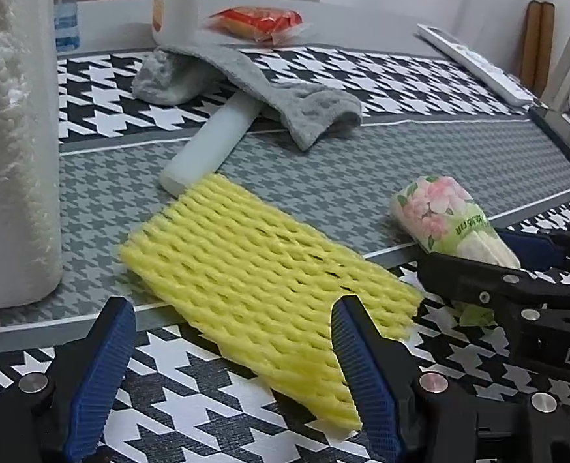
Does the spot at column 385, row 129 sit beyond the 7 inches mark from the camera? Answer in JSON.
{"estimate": true}
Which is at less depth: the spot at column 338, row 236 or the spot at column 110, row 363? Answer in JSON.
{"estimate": "spot at column 110, row 363"}
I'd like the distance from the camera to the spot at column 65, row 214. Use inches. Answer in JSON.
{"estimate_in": 6.7}
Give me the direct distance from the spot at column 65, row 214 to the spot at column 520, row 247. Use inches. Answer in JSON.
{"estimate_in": 9.0}
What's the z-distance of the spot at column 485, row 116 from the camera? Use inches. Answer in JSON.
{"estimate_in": 14.2}
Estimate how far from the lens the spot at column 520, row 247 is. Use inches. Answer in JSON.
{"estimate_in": 7.3}
